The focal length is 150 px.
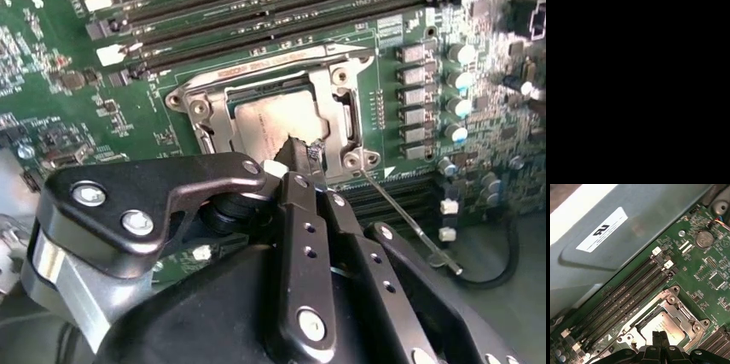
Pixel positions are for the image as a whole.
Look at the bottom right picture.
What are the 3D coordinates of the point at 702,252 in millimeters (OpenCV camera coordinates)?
(77, -27, 180)

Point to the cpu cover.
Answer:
(680, 309)

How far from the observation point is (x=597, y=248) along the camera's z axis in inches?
3.60

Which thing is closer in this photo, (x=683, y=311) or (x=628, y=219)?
(x=628, y=219)

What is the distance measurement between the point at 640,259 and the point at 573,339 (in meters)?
0.122

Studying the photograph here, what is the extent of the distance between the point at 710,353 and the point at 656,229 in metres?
0.126

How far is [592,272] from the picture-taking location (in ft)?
0.403

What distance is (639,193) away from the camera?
74mm

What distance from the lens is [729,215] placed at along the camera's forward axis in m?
0.190

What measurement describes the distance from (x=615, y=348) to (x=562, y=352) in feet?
0.216

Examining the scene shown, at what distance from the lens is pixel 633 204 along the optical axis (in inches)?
3.09

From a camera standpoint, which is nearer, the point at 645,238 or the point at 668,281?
the point at 645,238

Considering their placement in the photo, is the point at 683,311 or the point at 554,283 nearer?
the point at 554,283

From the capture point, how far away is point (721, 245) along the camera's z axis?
7.00 inches

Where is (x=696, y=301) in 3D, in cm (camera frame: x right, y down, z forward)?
(7.0, 3.4, 17.9)

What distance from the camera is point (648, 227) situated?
13.4 centimetres

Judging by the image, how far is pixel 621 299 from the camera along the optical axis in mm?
185

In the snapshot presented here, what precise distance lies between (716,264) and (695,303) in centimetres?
5.5
